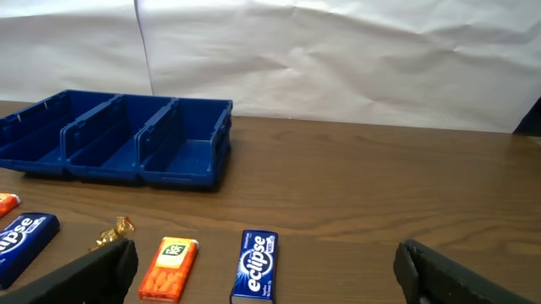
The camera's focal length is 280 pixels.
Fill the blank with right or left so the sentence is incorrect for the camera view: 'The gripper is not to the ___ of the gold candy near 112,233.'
right

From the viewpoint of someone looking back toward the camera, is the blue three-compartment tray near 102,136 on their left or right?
right

